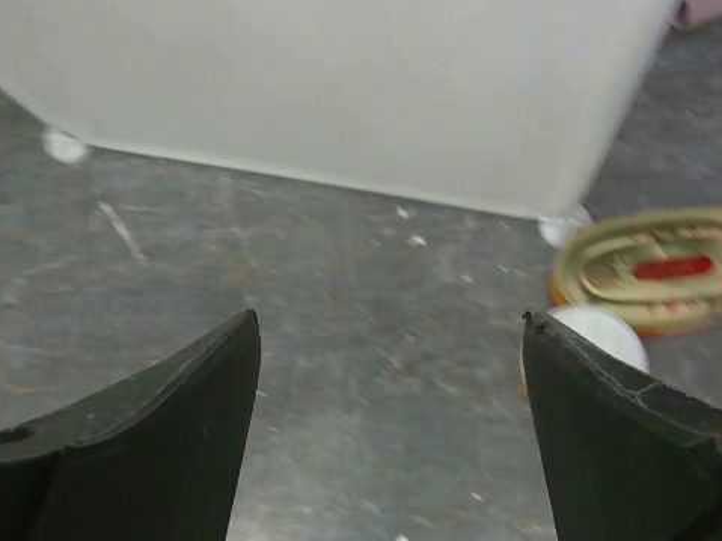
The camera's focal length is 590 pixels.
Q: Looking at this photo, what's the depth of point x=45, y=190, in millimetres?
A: 493 mm.
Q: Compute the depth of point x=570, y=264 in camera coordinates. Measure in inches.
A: 14.4 in.
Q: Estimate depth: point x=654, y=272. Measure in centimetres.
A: 35.7 cm.
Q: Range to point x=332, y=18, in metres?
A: 0.258 m.
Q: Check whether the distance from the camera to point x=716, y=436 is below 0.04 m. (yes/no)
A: No.
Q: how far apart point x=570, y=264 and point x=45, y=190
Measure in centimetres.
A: 41.5 cm.
